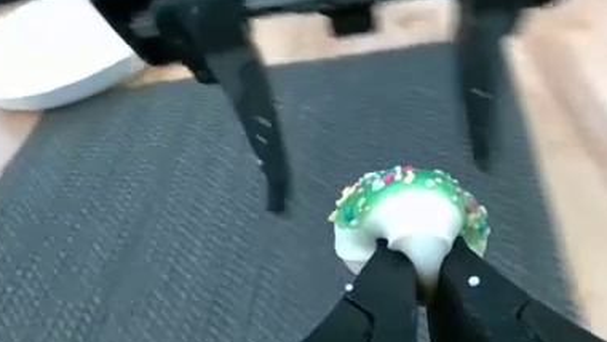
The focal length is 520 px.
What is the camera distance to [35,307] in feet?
0.96

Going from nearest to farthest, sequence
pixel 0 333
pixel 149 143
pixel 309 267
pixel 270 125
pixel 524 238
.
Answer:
pixel 270 125, pixel 524 238, pixel 309 267, pixel 0 333, pixel 149 143

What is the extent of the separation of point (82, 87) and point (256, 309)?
25.4 centimetres

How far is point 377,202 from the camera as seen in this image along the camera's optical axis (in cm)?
10.3

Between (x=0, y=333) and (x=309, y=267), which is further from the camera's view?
(x=0, y=333)

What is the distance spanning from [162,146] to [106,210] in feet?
0.18

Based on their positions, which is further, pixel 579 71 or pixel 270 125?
pixel 579 71

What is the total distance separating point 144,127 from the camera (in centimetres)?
38.4

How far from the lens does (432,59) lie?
35.0 cm

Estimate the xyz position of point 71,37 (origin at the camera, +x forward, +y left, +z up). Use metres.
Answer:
(0.496, 0.210, 0.122)

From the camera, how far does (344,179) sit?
0.29m

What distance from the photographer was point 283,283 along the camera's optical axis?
26.0cm

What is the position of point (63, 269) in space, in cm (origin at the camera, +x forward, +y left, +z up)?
(30.8, 13.3, -5.5)

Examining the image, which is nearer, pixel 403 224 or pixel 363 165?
pixel 403 224

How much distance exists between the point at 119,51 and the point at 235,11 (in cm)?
30.0

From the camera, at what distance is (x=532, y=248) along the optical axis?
23.3 cm

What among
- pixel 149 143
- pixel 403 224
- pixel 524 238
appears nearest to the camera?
pixel 403 224

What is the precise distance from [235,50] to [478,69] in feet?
0.28

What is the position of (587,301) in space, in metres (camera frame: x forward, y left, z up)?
(0.209, -0.121, -0.056)

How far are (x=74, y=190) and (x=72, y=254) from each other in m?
0.06

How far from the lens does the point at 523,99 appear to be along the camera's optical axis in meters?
0.30

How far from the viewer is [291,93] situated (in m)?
0.36

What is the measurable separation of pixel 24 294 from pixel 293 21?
273mm
